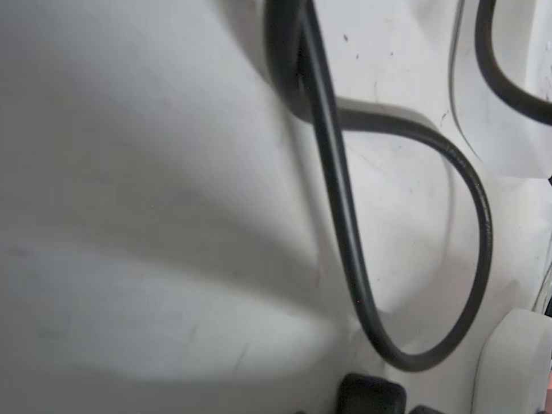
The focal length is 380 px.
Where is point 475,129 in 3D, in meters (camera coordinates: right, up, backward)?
(0.078, 0.028, -0.137)

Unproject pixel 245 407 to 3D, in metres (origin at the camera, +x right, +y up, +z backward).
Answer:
(-0.006, -0.040, -0.084)

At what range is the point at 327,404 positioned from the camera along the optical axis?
10.4 cm

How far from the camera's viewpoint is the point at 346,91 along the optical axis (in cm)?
9.2

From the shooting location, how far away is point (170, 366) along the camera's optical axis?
7.1cm

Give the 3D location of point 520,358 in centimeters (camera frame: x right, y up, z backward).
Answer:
(13.7, -8.0, -19.1)

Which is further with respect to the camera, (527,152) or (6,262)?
(527,152)

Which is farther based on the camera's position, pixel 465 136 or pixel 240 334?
pixel 465 136

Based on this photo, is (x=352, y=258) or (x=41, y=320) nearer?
(x=41, y=320)

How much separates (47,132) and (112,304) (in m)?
0.024

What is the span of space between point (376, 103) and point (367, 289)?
0.152 ft

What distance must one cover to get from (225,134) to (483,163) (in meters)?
0.148

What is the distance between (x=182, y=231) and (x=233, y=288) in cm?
1.6

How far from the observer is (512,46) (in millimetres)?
115

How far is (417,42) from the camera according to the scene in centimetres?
11.3

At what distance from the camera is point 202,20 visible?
0.066 meters

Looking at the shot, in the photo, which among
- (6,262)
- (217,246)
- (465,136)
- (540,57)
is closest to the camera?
(6,262)

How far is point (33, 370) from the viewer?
5.8cm

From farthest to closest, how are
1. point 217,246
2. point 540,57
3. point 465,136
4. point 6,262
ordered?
point 465,136, point 540,57, point 217,246, point 6,262

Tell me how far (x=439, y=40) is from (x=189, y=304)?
112mm

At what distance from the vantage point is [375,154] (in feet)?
0.341

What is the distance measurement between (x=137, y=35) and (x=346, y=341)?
8.4cm

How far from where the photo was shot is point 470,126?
137 millimetres
